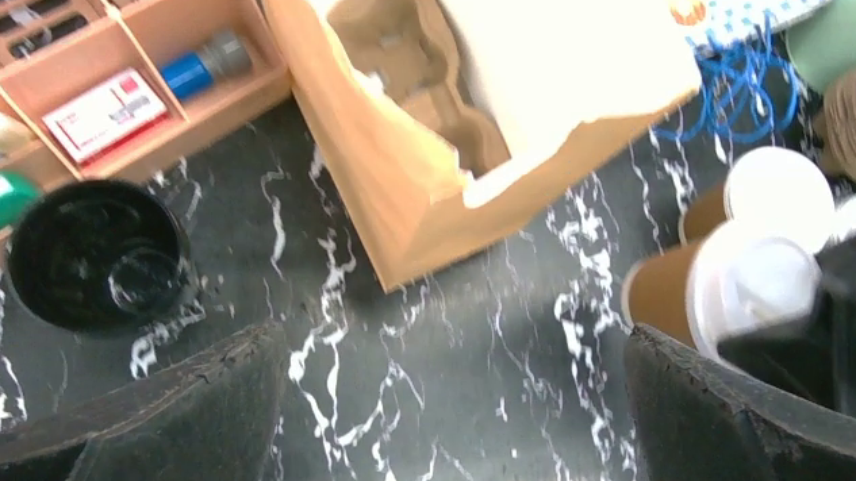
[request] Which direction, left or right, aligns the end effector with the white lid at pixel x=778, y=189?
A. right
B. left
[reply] A
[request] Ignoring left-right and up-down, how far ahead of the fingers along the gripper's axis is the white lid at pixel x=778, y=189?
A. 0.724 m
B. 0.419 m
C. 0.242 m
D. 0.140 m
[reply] C
